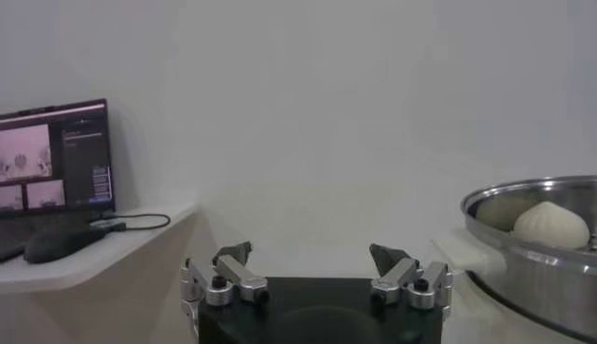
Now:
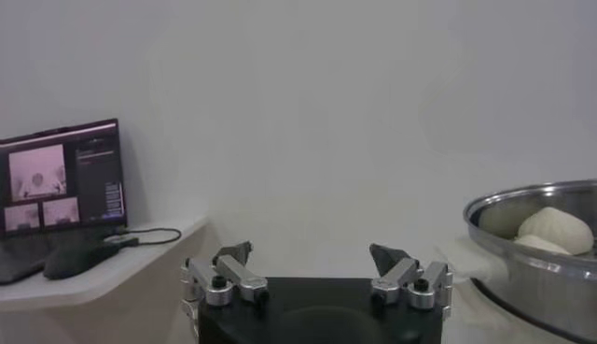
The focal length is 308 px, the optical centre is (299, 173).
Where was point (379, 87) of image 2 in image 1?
[377, 75]
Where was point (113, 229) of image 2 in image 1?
[100, 213]
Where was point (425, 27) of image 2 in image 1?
[427, 15]
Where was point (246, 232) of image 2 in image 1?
[237, 220]
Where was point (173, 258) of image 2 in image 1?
[161, 243]
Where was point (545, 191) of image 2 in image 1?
[543, 185]
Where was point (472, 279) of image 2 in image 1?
[467, 272]
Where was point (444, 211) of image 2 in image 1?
[438, 204]
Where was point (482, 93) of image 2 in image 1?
[482, 85]
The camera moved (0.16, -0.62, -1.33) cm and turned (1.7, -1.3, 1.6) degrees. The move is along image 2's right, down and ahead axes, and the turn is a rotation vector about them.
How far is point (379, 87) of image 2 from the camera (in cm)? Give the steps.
In image 1: (377, 75)
Lens distortion: small
With the camera's turn undone = (377, 75) rotated by (-1.7, 1.3, -1.6) degrees = (381, 82)
Parallax in y = 82 − 87 = -5 px, too small to triangulate
Depth ≈ 62.6 cm
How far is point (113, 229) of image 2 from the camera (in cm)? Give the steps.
In image 1: (100, 213)
Lens distortion: small
With the camera's turn undone = (100, 213) rotated by (-1.7, 1.3, -1.6) degrees = (110, 227)
Parallax in x = 110 − 113 = -3 px, too small to triangulate
Depth ≈ 66.1 cm
